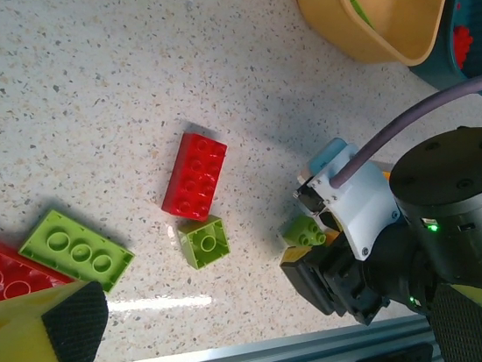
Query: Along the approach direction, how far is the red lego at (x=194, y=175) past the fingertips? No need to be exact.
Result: Approximately 16 centimeters.
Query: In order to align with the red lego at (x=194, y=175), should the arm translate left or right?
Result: Left.
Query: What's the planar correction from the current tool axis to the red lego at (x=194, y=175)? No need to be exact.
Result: 6 centimeters left and 5 centimeters down.
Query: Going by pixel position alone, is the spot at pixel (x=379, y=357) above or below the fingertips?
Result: Below.
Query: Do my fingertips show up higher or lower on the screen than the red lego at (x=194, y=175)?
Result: Lower.
